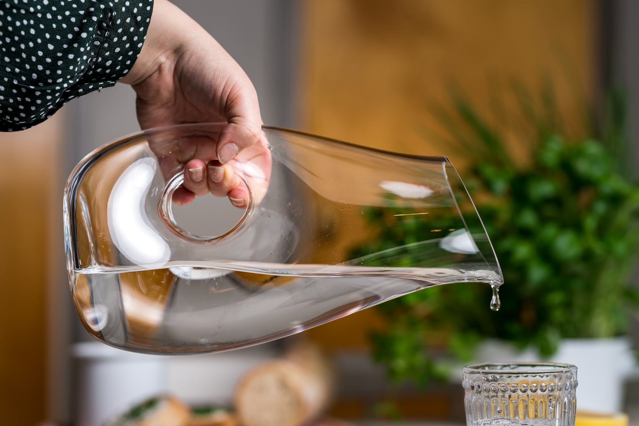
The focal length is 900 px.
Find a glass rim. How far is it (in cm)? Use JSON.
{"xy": [519, 368], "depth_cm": 65.4}
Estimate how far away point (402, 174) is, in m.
0.665
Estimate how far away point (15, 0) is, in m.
0.628
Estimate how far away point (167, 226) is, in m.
0.675
